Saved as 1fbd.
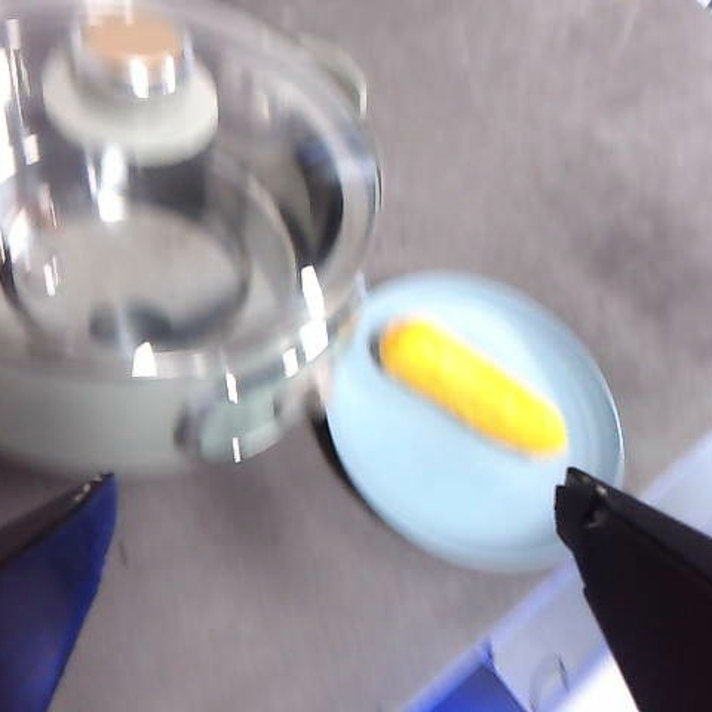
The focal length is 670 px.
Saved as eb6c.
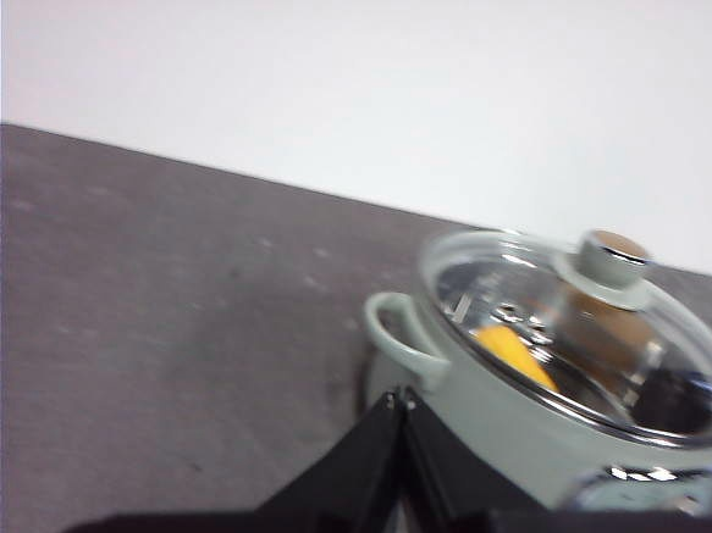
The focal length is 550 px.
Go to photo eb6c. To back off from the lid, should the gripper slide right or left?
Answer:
left
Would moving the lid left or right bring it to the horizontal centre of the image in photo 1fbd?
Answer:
right
